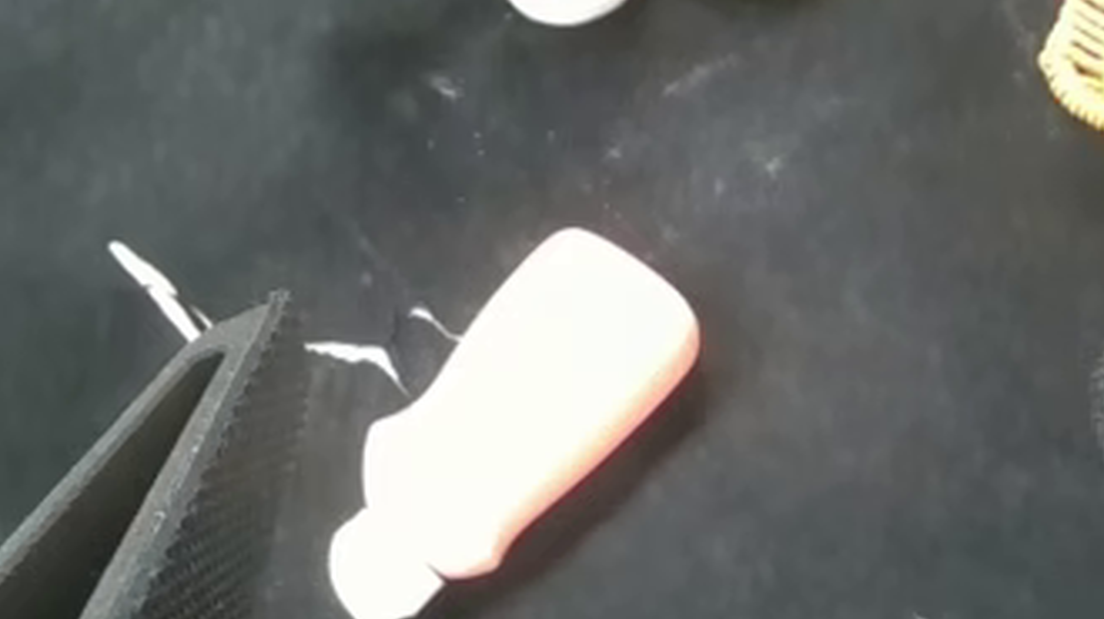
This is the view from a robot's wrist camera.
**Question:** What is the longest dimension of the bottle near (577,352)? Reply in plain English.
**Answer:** From one end to the other, the bottle near (577,352) is roughly 116 mm.

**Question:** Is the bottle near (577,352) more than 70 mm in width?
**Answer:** no

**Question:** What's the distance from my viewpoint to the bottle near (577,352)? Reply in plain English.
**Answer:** The scene depth at the bottle near (577,352) is 283 mm.

